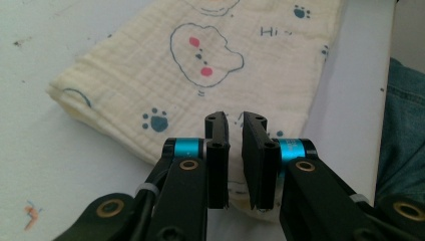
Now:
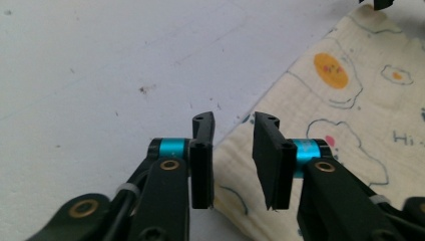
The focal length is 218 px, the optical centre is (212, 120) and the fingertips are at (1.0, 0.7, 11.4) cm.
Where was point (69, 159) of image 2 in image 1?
out of view
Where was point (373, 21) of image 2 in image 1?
out of view
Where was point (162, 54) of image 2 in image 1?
[40, 9]
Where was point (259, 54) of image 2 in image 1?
out of view
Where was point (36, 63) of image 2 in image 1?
out of view
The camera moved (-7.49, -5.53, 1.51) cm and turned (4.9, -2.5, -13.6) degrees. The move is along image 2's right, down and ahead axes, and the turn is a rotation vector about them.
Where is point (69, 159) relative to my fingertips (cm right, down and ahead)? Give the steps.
Same point in image 1: out of view, so can't triangulate
Depth by eye: about 12.8 cm
Right of the camera = (x - centre x) * depth / focal length = (69 - 212) * 12.8 / 218 = -8.4 cm
Down from the camera = (y - centre y) * depth / focal length = (159 - 120) * 12.8 / 218 = 2.3 cm
From the fingertips = (right, down, depth) - fingertips = (-8.4, 2.3, 12.8) - (1.0, 0.7, 11.4) = (-9.4, 1.6, 1.4) cm
Between the fingers? no
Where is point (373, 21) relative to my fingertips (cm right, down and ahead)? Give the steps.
Same point in image 1: out of view, so can't triangulate
Depth by eye: about 24.2 cm
Right of the camera: about 18.0 cm
Down from the camera: about -11.1 cm
From the fingertips = (right, down, depth) - fingertips = (18.0, -11.1, 24.2) - (1.0, 0.7, 11.4) = (17.0, -11.8, 12.8) cm
Between the fingers? no
